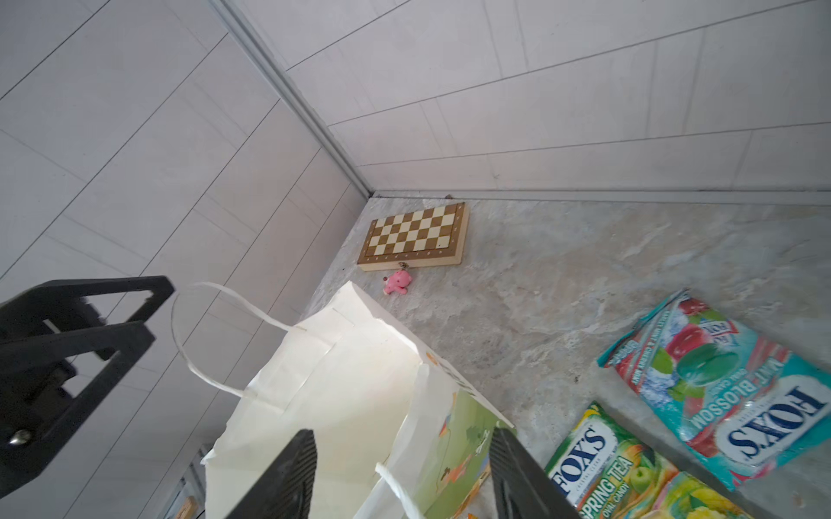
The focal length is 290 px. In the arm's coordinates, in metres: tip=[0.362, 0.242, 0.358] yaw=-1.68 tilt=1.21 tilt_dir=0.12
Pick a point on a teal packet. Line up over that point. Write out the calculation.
Teal packet: at (731, 390)
Where the gripper would land: (550, 506)
Offset right in the image ≈ 0.189 m
Offset up in the image ≈ 0.077 m
Image right, in the arm's axes = (cos(yaw), sin(yaw)) = (cos(-1.68), sin(-1.68)) = (-0.109, -0.994)
Image up, in the arm's axes = (-sin(yaw), cos(yaw)) = (0.994, -0.109)
Move = offset right × image right + offset up × image up = 0.189 × (-0.109, -0.994) + 0.077 × (0.994, -0.109) = (0.056, -0.196) m
Goal = tip + move = (0.362, 0.242) + (0.056, -0.196) = (0.418, 0.046) m
Distance to move = √(0.056² + (-0.196)²) = 0.204 m
Already lined up (within 0.02 m)? 0.204 ≥ 0.02, so no
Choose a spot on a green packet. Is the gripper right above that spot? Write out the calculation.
Green packet: at (616, 480)
Where the gripper would land: (550, 506)
Offset right in the image ≈ 0.069 m
Offset up in the image ≈ 0.016 m
Image right, in the arm's axes = (cos(yaw), sin(yaw)) = (cos(-1.68), sin(-1.68)) = (-0.109, -0.994)
Image up, in the arm's axes = (-sin(yaw), cos(yaw)) = (0.994, -0.109)
Move = offset right × image right + offset up × image up = 0.069 × (-0.109, -0.994) + 0.016 × (0.994, -0.109) = (0.008, -0.070) m
Goal = tip + move = (0.362, 0.242) + (0.008, -0.070) = (0.370, 0.172) m
Distance to move = √(0.008² + (-0.070)²) = 0.070 m
Lined up (within 0.02 m)? 0.070 ≥ 0.02, so no
